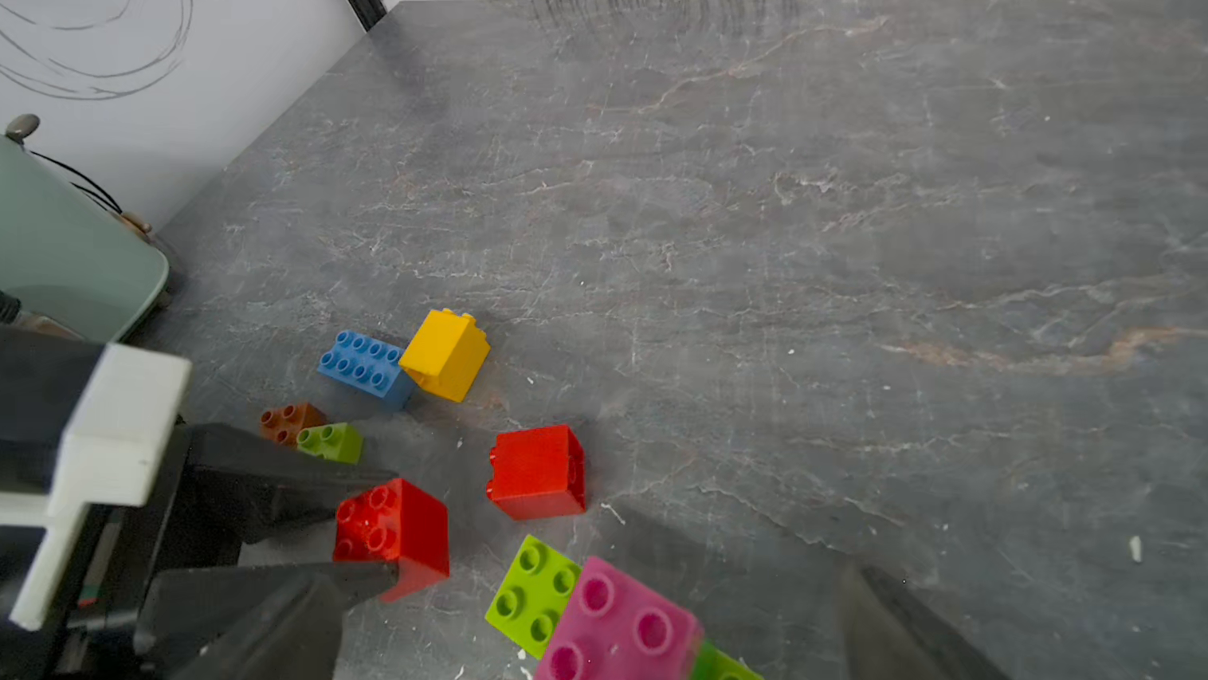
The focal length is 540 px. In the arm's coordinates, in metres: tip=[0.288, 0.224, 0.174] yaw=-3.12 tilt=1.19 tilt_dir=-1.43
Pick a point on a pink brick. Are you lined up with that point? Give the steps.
Pink brick: at (616, 663)
Where the gripper would land if lowered straight down: (646, 648)
Error right in the image ≈ -0.008 m
Error up in the image ≈ -0.003 m
Image right, in the arm's axes = (cos(yaw), sin(yaw)) = (cos(-3.12), sin(-3.12)) = (-1.000, -0.022)
Image up, in the arm's axes = (-sin(yaw), cos(yaw)) = (0.022, -1.000)
Move = error right × image right + error up × image up = -0.008 × (-1.000, -0.022) + (-0.003) × (0.022, -1.000) = (0.008, 0.003) m
New position = tip + move = (0.288, 0.224) + (0.008, 0.003) = (0.296, 0.227) m
Distance to move = √(0.008² + 0.003²) = 0.009 m
Lined up (within 0.02 m)? 0.009 < 0.02, so yes
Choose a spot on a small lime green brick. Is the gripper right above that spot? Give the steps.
Small lime green brick: at (335, 441)
Where the gripper would land if lowered straight down: (646, 648)
Error right in the image ≈ -0.197 m
Error up in the image ≈ 0.118 m
Image right, in the arm's axes = (cos(yaw), sin(yaw)) = (cos(-3.12), sin(-3.12)) = (-1.000, -0.022)
Image up, in the arm's axes = (-sin(yaw), cos(yaw)) = (0.022, -1.000)
Move = error right × image right + error up × image up = -0.197 × (-1.000, -0.022) + 0.118 × (0.022, -1.000) = (0.200, -0.114) m
New position = tip + move = (0.288, 0.224) + (0.200, -0.114) = (0.488, 0.110) m
Distance to move = √(0.200² + (-0.114)²) = 0.230 m
Lined up (within 0.02 m)? 0.230 ≥ 0.02, so no
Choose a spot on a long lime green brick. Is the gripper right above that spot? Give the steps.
Long lime green brick: at (531, 600)
Where the gripper would land if lowered straight down: (646, 648)
Error right in the image ≈ -0.053 m
Error up in the image ≈ 0.025 m
Image right, in the arm's axes = (cos(yaw), sin(yaw)) = (cos(-3.12), sin(-3.12)) = (-1.000, -0.022)
Image up, in the arm's axes = (-sin(yaw), cos(yaw)) = (0.022, -1.000)
Move = error right × image right + error up × image up = -0.053 × (-1.000, -0.022) + 0.025 × (0.022, -1.000) = (0.054, -0.024) m
New position = tip + move = (0.288, 0.224) + (0.054, -0.024) = (0.342, 0.200) m
Distance to move = √(0.054² + (-0.024)²) = 0.059 m
Lined up (within 0.02 m)? 0.059 ≥ 0.02, so no
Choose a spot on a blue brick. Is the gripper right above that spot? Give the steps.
Blue brick: at (361, 364)
Where the gripper would land if lowered straight down: (646, 648)
Error right in the image ≈ -0.191 m
Error up in the image ≈ 0.162 m
Image right, in the arm's axes = (cos(yaw), sin(yaw)) = (cos(-3.12), sin(-3.12)) = (-1.000, -0.022)
Image up, in the arm's axes = (-sin(yaw), cos(yaw)) = (0.022, -1.000)
Move = error right × image right + error up × image up = -0.191 × (-1.000, -0.022) + 0.162 × (0.022, -1.000) = (0.195, -0.158) m
New position = tip + move = (0.288, 0.224) + (0.195, -0.158) = (0.483, 0.066) m
Distance to move = √(0.195² + (-0.158)²) = 0.251 m
Lined up (within 0.02 m)? 0.251 ≥ 0.02, so no
